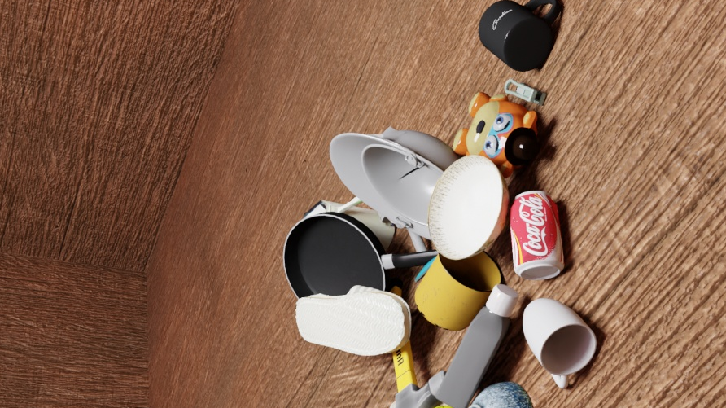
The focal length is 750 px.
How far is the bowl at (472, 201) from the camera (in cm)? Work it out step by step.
Edge pixels: (468, 155), (467, 258)
Actual span: about 14.3 cm
Span in the image = sqrt((468 - 467)^2 + (258 - 155)^2) = 103 px
Depth = focal length * actual span / span in the image = 750 * 14.3 / 103 = 104.1 cm
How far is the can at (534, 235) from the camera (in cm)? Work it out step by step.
Edge pixels: (533, 191), (539, 280)
Actual span: about 11.7 cm
Span in the image = sqrt((539 - 533)^2 + (280 - 191)^2) = 89 px
Depth = focal length * actual span / span in the image = 750 * 11.7 / 89 = 98.6 cm
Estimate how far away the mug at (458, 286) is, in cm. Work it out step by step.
Edge pixels: (485, 252), (430, 323)
Actual span: about 13.1 cm
Span in the image = sqrt((485 - 430)^2 + (323 - 252)^2) = 90 px
Depth = focal length * actual span / span in the image = 750 * 13.1 / 90 = 109.2 cm
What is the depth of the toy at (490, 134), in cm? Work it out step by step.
Edge pixels: (469, 114), (539, 148)
Actual span: about 11.1 cm
Span in the image = sqrt((539 - 469)^2 + (148 - 114)^2) = 78 px
Depth = focal length * actual span / span in the image = 750 * 11.1 / 78 = 106.7 cm
